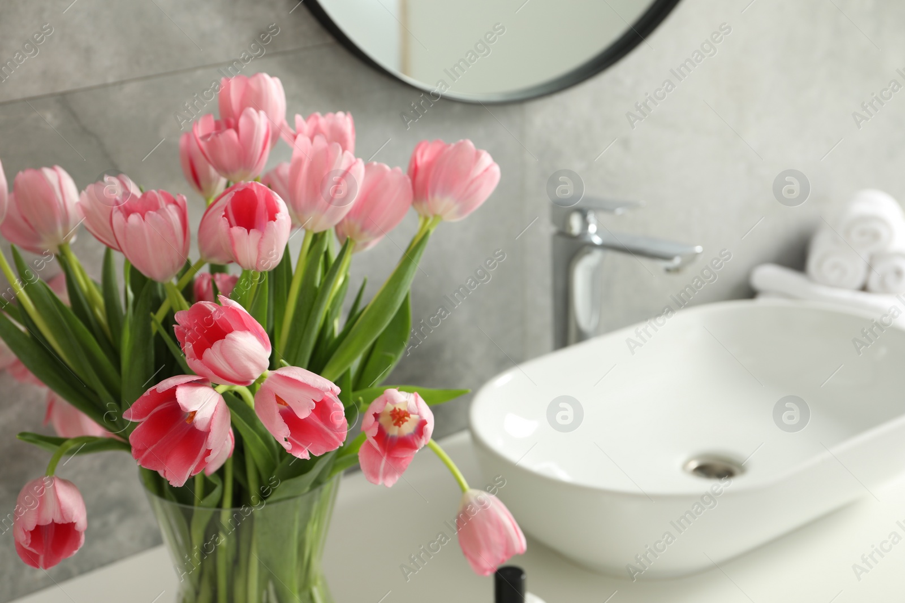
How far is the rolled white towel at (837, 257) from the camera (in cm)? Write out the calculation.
Edge pixels: (808, 251), (867, 266)
Physical size ≈ 9.8 cm
Size in pixels = √((867 − 808)² + (266 − 251)²) = 61 px
Focal length ≈ 780 px
Distance = focal length × physical size ÷ size in pixels = 780 × 9.8 ÷ 61 = 125.3 cm
